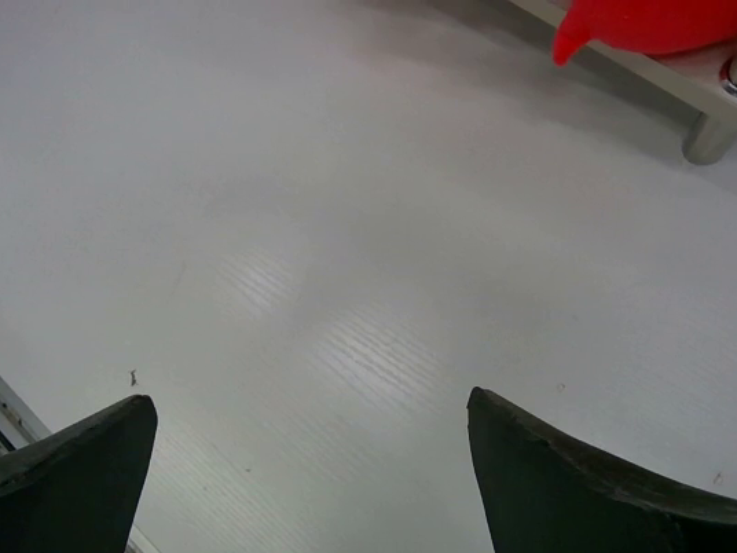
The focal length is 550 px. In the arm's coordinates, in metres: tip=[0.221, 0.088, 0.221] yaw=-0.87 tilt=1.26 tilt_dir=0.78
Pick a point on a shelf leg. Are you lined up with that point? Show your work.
Shelf leg: pixel (718, 131)
Spot straight below the gripper: (397, 483)
Offset right in the image ≈ 0.205 m
Offset up in the image ≈ 0.188 m
Image right, in the arm's axes = (cos(yaw), sin(yaw)) = (cos(-0.87), sin(-0.87)) = (0.645, -0.764)
Image up, in the arm's axes = (-sin(yaw), cos(yaw)) = (0.764, 0.645)
Move = offset right × image right + offset up × image up = 0.205 × (0.645, -0.764) + 0.188 × (0.764, 0.645) = (0.276, -0.035) m
New position = tip + move = (0.221, 0.088) + (0.276, -0.035) = (0.497, 0.053) m
Distance to move = √(0.276² + (-0.035)²) = 0.278 m
Lined up (within 0.02 m)? 0.278 ≥ 0.02, so no
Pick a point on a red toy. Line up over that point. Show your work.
Red toy: pixel (656, 25)
Spot straight below the gripper: (397, 483)
Offset right in the image ≈ 0.159 m
Offset up in the image ≈ 0.214 m
Image right, in the arm's axes = (cos(yaw), sin(yaw)) = (cos(-0.87), sin(-0.87)) = (0.645, -0.764)
Image up, in the arm's axes = (-sin(yaw), cos(yaw)) = (0.764, 0.645)
Move = offset right × image right + offset up × image up = 0.159 × (0.645, -0.764) + 0.214 × (0.764, 0.645) = (0.266, 0.017) m
New position = tip + move = (0.221, 0.088) + (0.266, 0.017) = (0.487, 0.105) m
Distance to move = √(0.266² + 0.017²) = 0.267 m
Lined up before moving (within 0.02 m)? 0.267 ≥ 0.02, so no
